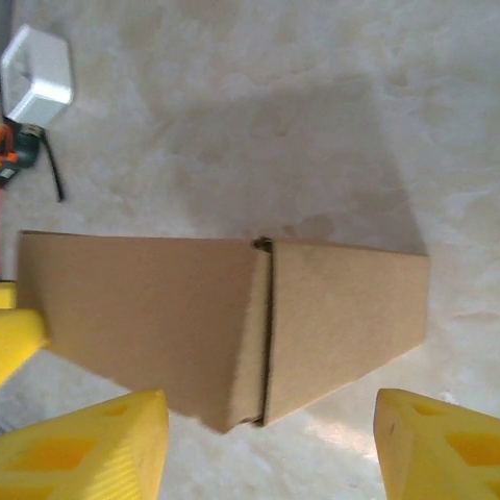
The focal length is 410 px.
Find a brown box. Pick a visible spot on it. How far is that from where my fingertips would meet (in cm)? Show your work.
Where the fingertips would meet: pixel (271, 409), depth ≈ 9.3 cm
Brown box: pixel (249, 330), depth ≈ 10.6 cm
Ahead = object depth − fingertip depth = 10.6 − 9.3 = 1.3 cm
Right of the fingertips ≈ -0.6 cm
Down from the fingertips ≈ -1.6 cm
Distance = √(ahead² + right² + down²) = √(1.3² + (-0.6)² + (-1.6)²) = 2.1 cm
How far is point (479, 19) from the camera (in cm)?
21.9
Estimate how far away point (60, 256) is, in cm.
17.6
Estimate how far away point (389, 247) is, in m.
0.244
